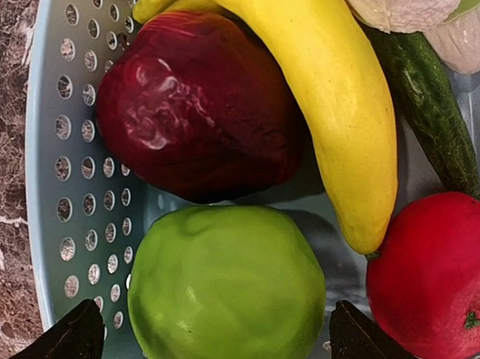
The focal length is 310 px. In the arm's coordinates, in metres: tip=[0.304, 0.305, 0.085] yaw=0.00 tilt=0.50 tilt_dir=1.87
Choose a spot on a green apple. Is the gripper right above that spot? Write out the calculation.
Green apple: pixel (227, 290)
Where the gripper would land: (216, 321)
Offset right in the image ~ 0.004 m
Offset up in the image ~ 0.013 m
Image right, in the arm's axes = (cos(yaw), sin(yaw)) = (cos(0.00), sin(0.00)) = (1.000, 0.000)
Image up, in the arm's axes = (-sin(yaw), cos(yaw)) = (0.000, 1.000)
Move = offset right * image right + offset up * image up = 0.004 * (1.000, 0.000) + 0.013 * (0.000, 1.000) = (0.004, 0.013) m
Target = tip + move = (0.304, 0.305) + (0.004, 0.013) = (0.308, 0.318) m
Distance to move = sqrt(0.004**2 + 0.013**2) = 0.014 m
Lined up (within 0.02 m)? 0.014 < 0.02, so yes
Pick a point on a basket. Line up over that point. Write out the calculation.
Basket: pixel (69, 124)
Where the gripper would land: (216, 321)
Offset right in the image ~ -0.054 m
Offset up in the image ~ 0.066 m
Image right, in the arm's axes = (cos(yaw), sin(yaw)) = (cos(0.00), sin(0.00)) = (1.000, 0.000)
Image up, in the arm's axes = (-sin(yaw), cos(yaw)) = (0.000, 1.000)
Move = offset right * image right + offset up * image up = -0.054 * (1.000, 0.000) + 0.066 * (0.000, 1.000) = (-0.054, 0.066) m
Target = tip + move = (0.304, 0.305) + (-0.054, 0.066) = (0.250, 0.371) m
Distance to move = sqrt((-0.054)**2 + 0.066**2) = 0.085 m
Lined up before the move (within 0.02 m)? 0.085 >= 0.02, so no
